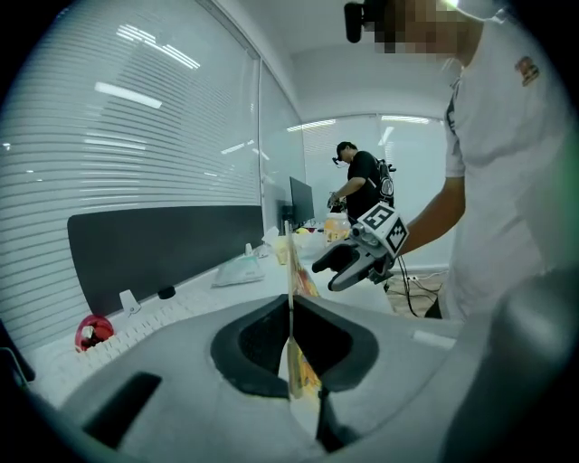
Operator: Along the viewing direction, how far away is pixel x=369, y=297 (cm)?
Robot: About 29.7 centimetres.
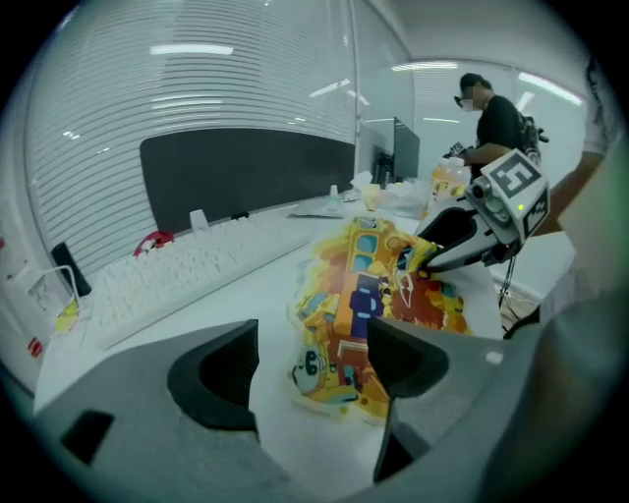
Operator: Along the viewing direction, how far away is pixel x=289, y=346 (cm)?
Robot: About 11.9 centimetres.
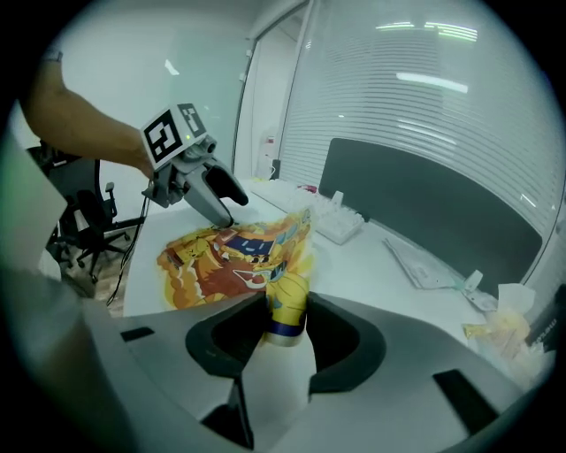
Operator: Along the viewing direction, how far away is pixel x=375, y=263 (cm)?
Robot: About 22.4 centimetres.
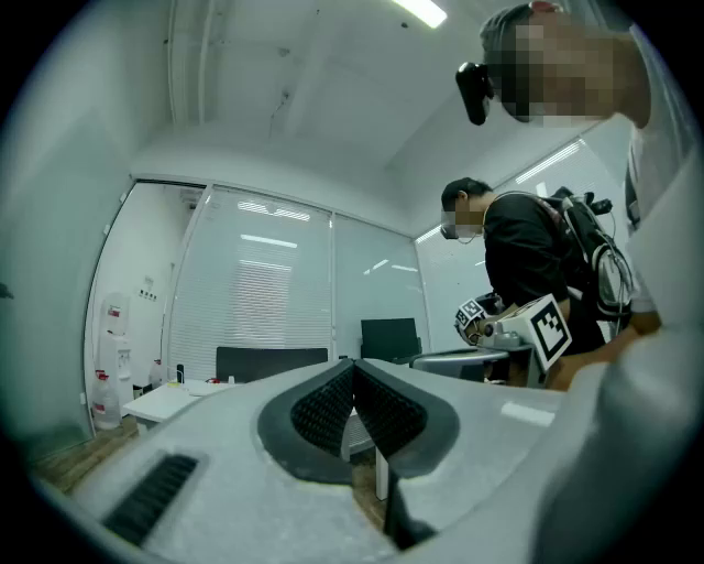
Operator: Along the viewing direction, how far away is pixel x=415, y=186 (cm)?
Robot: About 229.0 centimetres.
